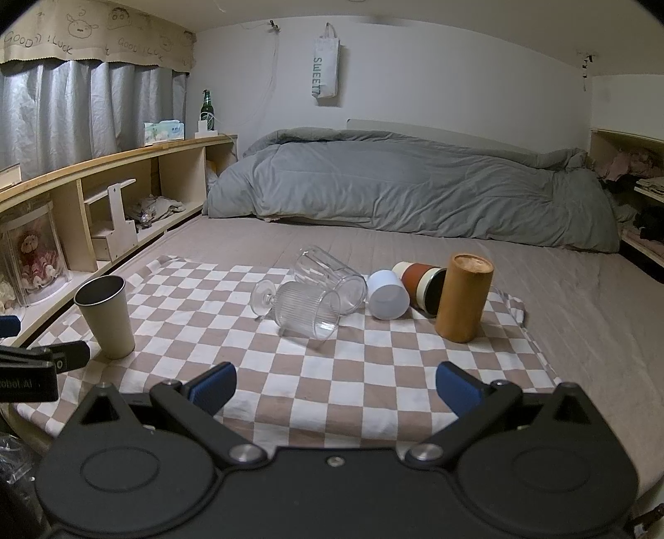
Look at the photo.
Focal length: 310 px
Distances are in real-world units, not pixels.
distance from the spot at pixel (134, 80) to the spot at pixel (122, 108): 16.4 cm.
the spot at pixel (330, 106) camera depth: 130.8 cm.
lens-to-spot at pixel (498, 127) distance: 126.8 cm.
